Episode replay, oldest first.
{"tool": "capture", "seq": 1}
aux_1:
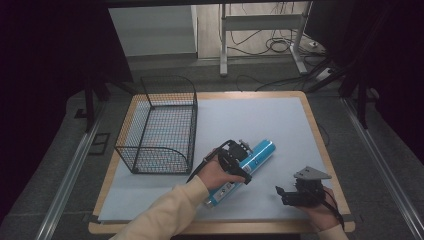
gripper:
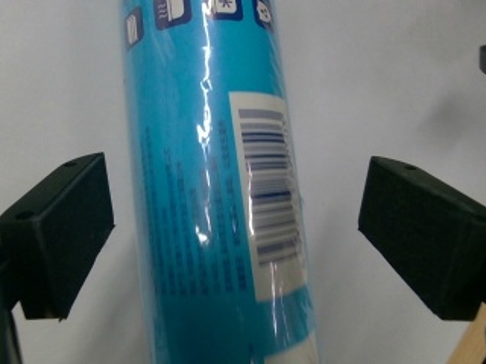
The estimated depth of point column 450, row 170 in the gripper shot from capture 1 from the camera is 17 cm.
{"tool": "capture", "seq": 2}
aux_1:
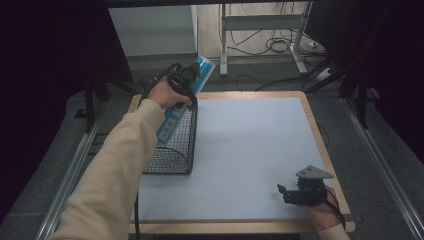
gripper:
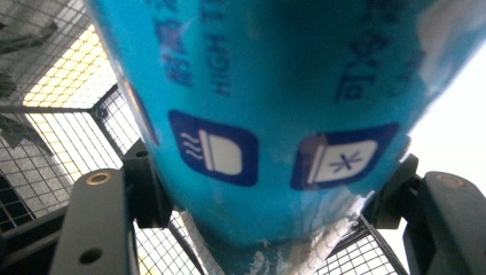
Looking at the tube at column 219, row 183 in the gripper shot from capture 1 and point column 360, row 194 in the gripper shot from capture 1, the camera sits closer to the tube at column 219, row 183 in the gripper shot from capture 1.
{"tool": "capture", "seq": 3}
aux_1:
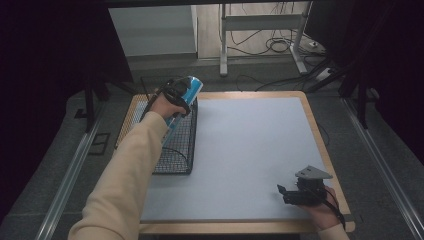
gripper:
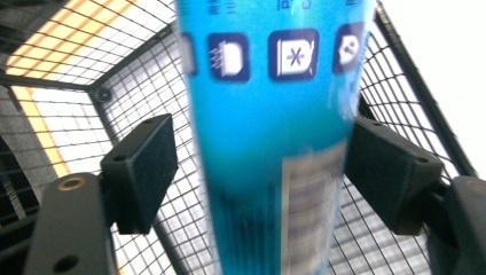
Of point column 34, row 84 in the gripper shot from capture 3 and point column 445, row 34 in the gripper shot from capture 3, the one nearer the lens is point column 445, row 34 in the gripper shot from capture 3.
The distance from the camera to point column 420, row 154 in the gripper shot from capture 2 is 26 cm.
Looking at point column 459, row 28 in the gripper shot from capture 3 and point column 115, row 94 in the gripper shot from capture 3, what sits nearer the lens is point column 459, row 28 in the gripper shot from capture 3.
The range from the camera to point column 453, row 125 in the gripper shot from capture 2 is 25 cm.
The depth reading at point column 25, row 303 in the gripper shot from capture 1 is 7 cm.
